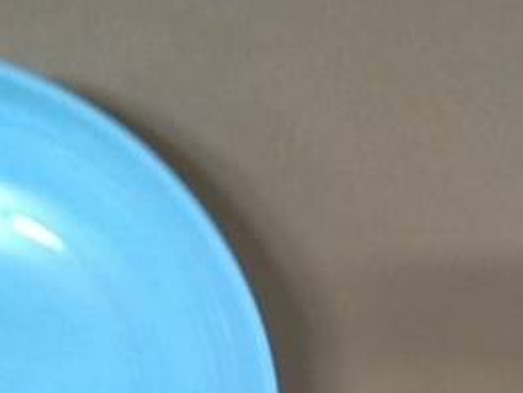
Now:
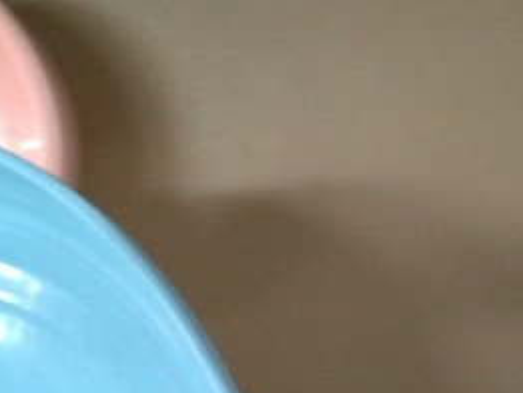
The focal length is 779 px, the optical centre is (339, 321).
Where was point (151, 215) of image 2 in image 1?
out of view
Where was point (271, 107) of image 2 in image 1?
out of view
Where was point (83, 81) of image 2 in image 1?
out of view
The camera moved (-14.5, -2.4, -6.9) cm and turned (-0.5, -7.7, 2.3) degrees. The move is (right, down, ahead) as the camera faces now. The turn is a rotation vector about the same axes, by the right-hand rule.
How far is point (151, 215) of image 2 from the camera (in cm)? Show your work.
Match in image 1: out of view, so can't triangulate
Depth by eye ≈ 31.3 cm
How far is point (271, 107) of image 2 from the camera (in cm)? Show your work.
Match in image 1: out of view, so can't triangulate
Depth by eye ≈ 29.9 cm
